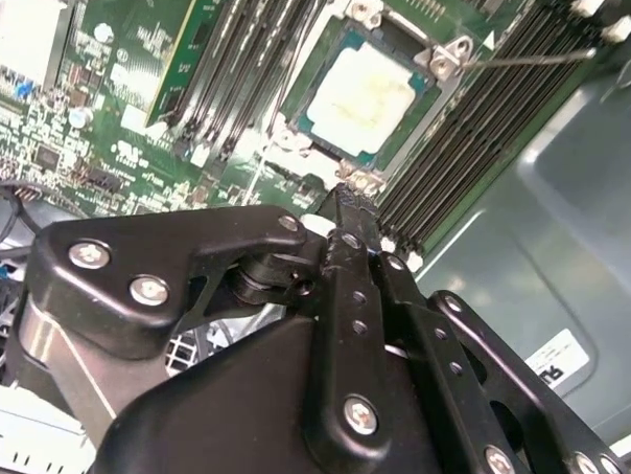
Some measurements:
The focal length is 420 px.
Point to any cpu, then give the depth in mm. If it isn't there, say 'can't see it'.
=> (364, 96), 202 mm
